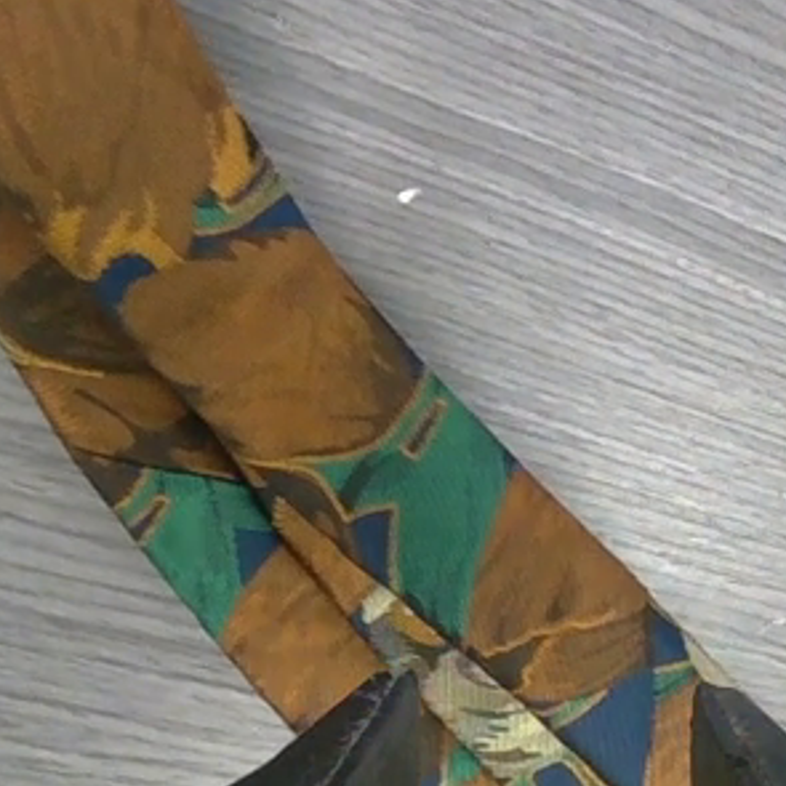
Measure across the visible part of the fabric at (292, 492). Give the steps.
Actual size ~ 5.5 cm
Endpoints: (171, 588), (437, 378)
Apparent size = sqrt((437 - 171)**2 + (588 - 378)**2) = 339 px
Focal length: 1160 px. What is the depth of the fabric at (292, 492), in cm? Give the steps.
Depth = focal length * actual size / apparent size = 1160 * 5.5 / 339 = 18.8 cm
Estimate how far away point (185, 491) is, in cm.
18.1
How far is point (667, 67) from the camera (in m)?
0.186
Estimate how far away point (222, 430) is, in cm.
17.7
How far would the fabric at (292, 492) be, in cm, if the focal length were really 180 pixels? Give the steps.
Depth = focal length * actual size / apparent size = 180 * 5.5 / 339 = 2.9 cm
